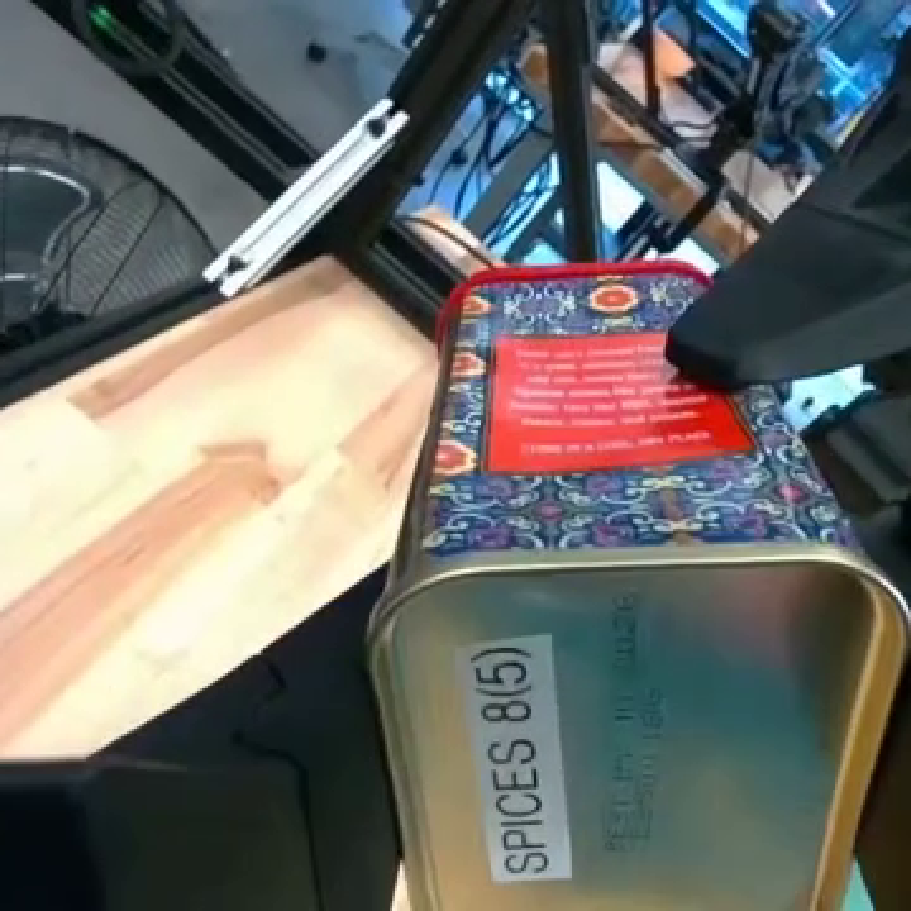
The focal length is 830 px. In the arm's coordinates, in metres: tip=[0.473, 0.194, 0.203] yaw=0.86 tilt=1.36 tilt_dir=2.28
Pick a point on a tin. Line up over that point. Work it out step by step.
Tin: at (644, 623)
Where the gripper would land: (625, 589)
Offset right in the image ≈ -0.016 m, ignoring height (the point only appears right of the landing spot because of the viewpoint)
Offset up in the image ≈ -0.029 m
Image right, in the arm's axes = (cos(yaw), sin(yaw)) = (cos(0.86), sin(0.86)) = (0.652, 0.758)
Image up, in the arm's axes = (-sin(yaw), cos(yaw)) = (-0.758, 0.652)
Move = offset right × image right + offset up × image up = -0.016 × (0.652, 0.758) + (-0.029) × (-0.758, 0.652) = (0.012, -0.031) m
Goal = tip + move = (0.473, 0.194) + (0.012, -0.031) = (0.485, 0.163) m
Distance to move = √(0.012² + (-0.031)²) = 0.033 m
Lined up already (within 0.02 m)? 0.033 ≥ 0.02, so no
